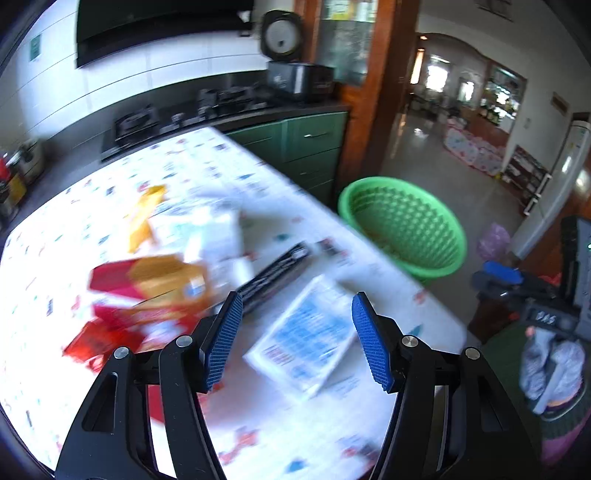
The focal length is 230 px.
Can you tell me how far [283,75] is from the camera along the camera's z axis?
0.826m

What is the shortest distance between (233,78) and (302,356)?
52.29 inches

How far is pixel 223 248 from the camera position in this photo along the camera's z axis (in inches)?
9.67

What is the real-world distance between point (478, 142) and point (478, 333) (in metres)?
3.324

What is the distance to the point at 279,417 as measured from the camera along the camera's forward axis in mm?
158

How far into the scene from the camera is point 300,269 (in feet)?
0.833

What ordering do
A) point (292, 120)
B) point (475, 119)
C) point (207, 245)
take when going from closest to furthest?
point (207, 245) < point (292, 120) < point (475, 119)

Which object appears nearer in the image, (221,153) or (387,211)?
(221,153)

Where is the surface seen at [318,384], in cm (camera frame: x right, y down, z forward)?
(1.7, 11.5, 15.2)

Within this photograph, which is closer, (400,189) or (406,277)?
(406,277)

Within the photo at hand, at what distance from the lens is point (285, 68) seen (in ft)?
2.624

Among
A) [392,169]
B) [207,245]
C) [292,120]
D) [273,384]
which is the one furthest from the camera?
[392,169]

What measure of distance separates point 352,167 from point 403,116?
4.136 metres

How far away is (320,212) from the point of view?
0.353 metres

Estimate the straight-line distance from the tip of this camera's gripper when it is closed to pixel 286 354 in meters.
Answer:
0.071

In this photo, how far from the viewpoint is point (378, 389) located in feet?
0.589

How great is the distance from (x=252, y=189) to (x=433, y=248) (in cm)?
41.7

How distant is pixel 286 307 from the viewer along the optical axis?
0.784 ft

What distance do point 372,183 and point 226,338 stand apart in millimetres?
461

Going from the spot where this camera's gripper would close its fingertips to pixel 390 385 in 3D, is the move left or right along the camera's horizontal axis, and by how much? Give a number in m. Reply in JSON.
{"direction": "right", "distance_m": 0.032}

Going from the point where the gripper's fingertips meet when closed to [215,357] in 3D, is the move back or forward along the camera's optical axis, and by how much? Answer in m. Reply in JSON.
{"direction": "back", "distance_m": 0.057}

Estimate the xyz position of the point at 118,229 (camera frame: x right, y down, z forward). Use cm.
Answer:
(-29.5, -1.6, 29.1)

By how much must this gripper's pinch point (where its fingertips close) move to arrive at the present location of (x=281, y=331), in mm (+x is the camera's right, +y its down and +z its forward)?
(-13, 45, 52)

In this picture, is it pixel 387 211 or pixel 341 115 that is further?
pixel 341 115

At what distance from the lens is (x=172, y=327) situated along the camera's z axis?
15.1 centimetres

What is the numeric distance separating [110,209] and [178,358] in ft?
1.373

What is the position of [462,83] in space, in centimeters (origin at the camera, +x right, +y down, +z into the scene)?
(344.2, -323.6, 294.8)
